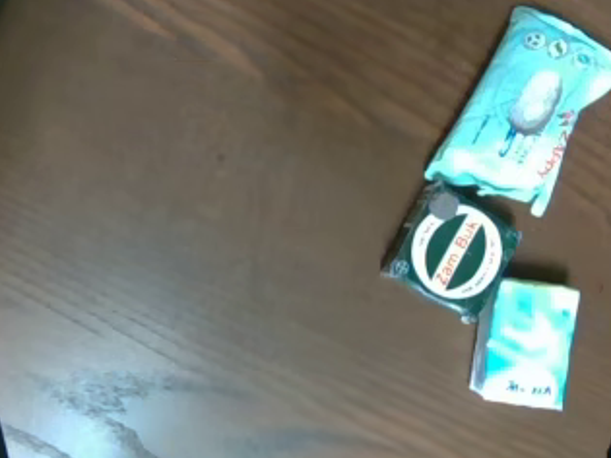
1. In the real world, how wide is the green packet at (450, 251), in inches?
2.6 inches
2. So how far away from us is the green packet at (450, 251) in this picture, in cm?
37.7 centimeters
